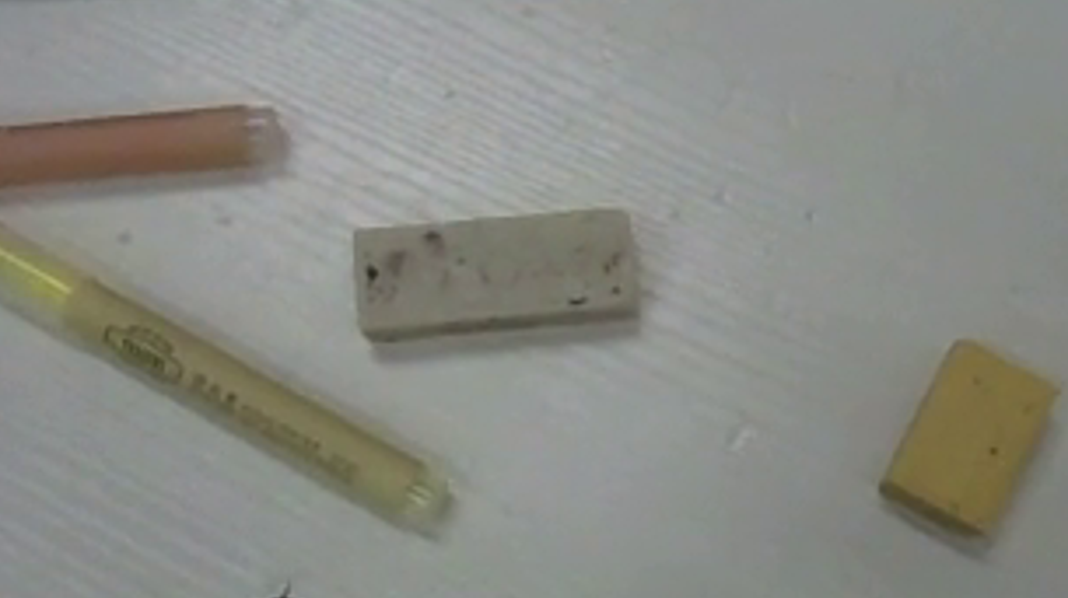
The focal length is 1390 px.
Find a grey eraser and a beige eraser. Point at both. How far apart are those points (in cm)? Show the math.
Grey eraser: at (558, 267), depth ~ 26.5 cm
Beige eraser: at (971, 442), depth ~ 26.1 cm
Difference in the image plane ~ 8.5 cm
Depth difference = 26.5 - 26.1 = 0.4 cm
Distance = sqrt(difference in the image plane**2 + depth difference**2) = sqrt(8.5**2 + 0.4**2) = 8.5 cm
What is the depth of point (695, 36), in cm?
28.6
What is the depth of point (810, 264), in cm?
27.8
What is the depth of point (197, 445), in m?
0.266
